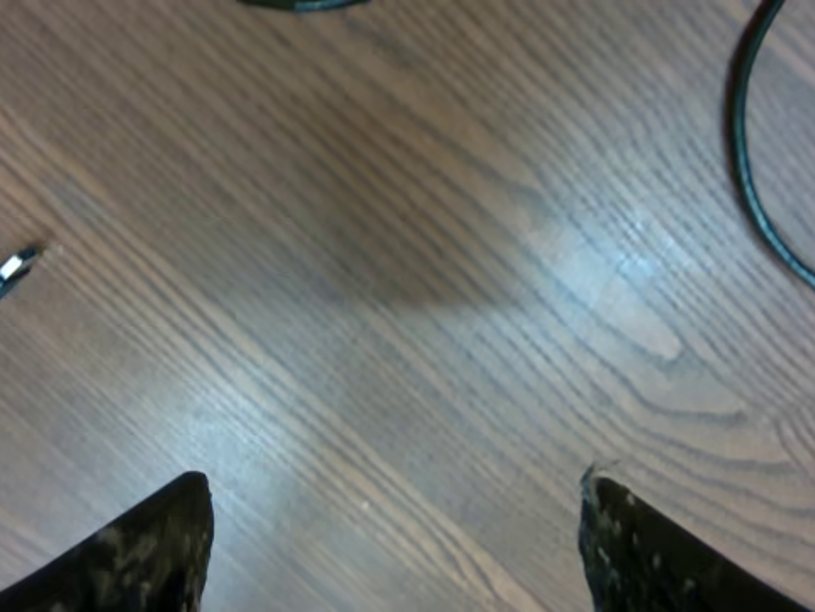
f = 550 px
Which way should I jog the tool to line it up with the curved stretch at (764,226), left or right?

right

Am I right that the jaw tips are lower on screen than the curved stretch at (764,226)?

yes

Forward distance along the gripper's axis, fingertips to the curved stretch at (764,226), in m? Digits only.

0.119

